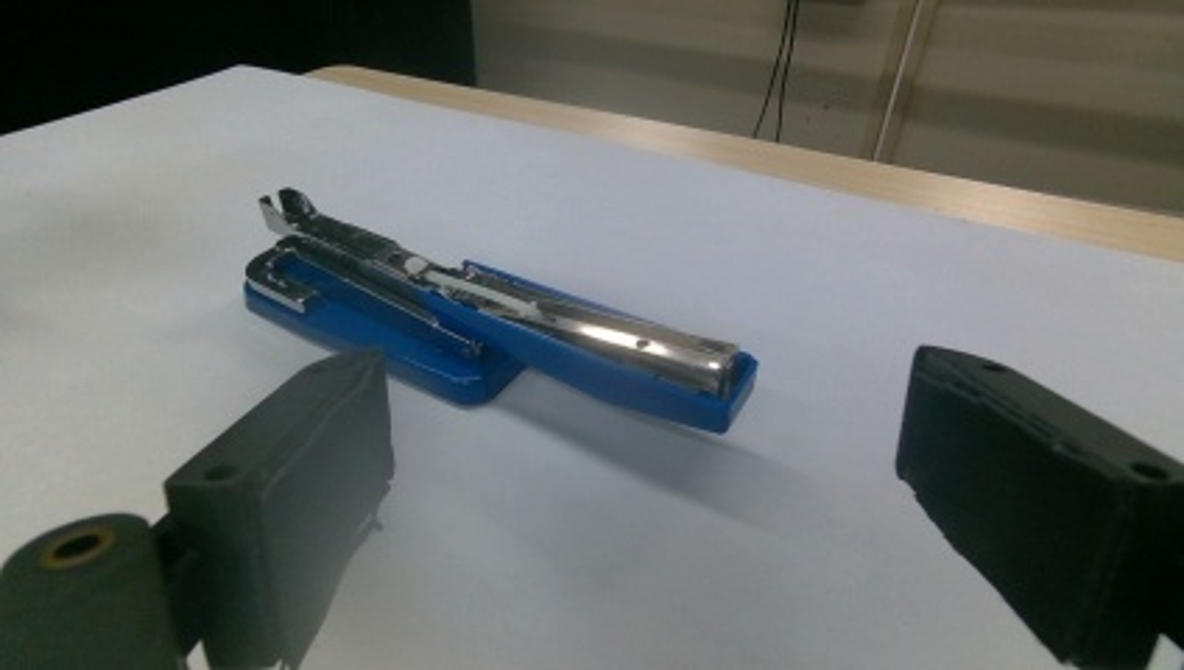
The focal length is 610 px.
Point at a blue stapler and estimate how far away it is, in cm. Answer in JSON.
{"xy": [467, 325], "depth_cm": 20.4}
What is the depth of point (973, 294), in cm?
25.0
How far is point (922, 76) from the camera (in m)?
1.223
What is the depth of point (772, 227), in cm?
29.9
